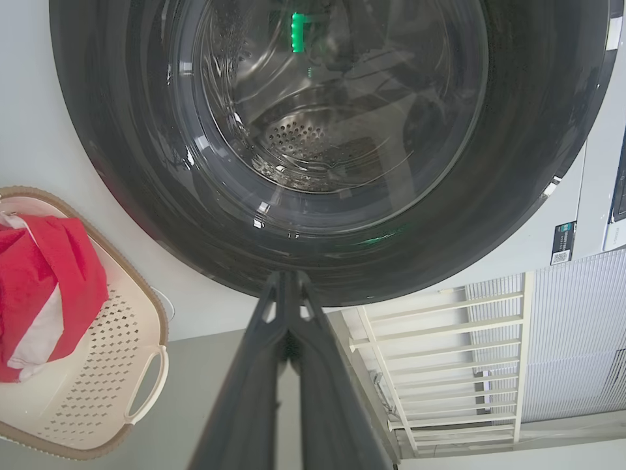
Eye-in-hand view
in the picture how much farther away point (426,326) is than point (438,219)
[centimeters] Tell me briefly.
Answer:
The distance from the camera to point (426,326) exceeds that to point (438,219) by 137.9 centimetres.
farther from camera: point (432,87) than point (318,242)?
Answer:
no
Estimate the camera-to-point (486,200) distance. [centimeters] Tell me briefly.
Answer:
The z-distance from the camera to point (486,200) is 34.4 centimetres.
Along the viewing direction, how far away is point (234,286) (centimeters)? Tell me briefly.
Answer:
Point (234,286) is at a depth of 41.8 centimetres.
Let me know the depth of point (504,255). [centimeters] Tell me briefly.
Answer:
Point (504,255) sits 42.6 centimetres from the camera.
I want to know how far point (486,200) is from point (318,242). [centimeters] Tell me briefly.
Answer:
Taking depth into account, point (486,200) and point (318,242) are 18.8 centimetres apart.
